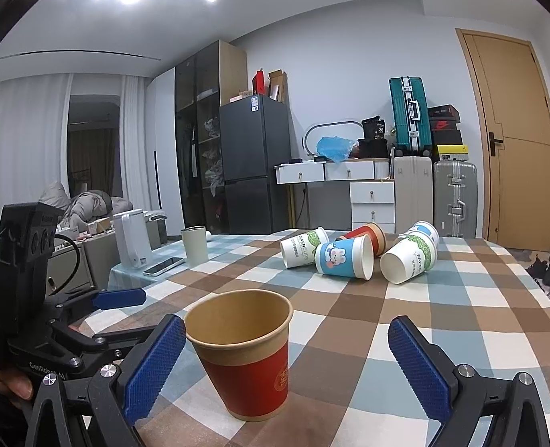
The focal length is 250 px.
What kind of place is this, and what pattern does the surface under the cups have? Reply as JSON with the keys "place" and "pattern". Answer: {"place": "indoor room", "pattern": "striped and checked"}
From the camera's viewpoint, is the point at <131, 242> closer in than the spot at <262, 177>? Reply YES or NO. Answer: YES.
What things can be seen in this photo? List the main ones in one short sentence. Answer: There are several cups, a phone, suitcases, a dark fridge, white drawers, a door and curtains.
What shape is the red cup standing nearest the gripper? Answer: It is a round, tapered cup that is wider at its rim than at its base.
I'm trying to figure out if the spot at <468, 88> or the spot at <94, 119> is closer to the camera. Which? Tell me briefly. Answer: That's the spot at <468, 88>.
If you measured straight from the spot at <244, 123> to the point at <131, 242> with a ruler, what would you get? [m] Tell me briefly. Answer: approx 1.73 metres
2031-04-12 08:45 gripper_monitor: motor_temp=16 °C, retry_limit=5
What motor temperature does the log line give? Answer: 16 °C
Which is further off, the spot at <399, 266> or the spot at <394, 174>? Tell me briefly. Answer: The farther one is the spot at <394, 174>.
